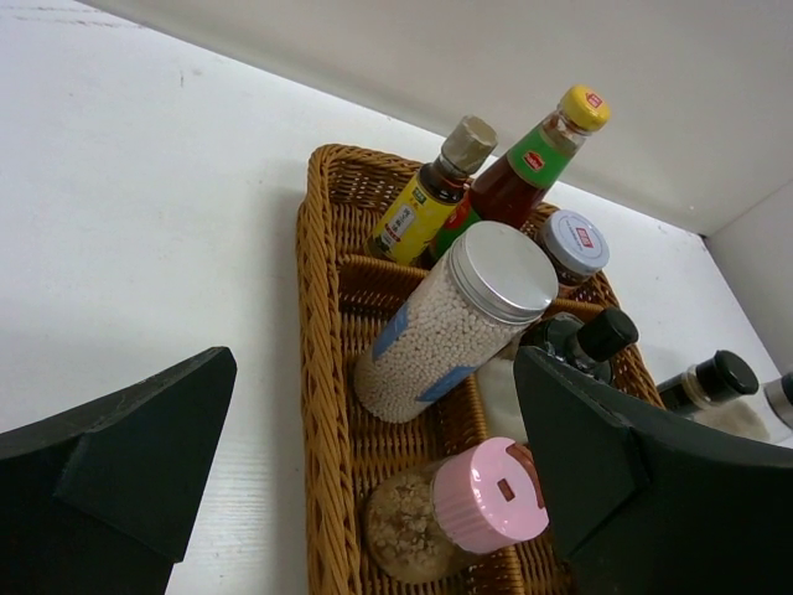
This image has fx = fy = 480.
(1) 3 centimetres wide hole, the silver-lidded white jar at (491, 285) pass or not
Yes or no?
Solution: no
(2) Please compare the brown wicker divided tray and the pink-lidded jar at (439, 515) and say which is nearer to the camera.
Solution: pink-lidded jar
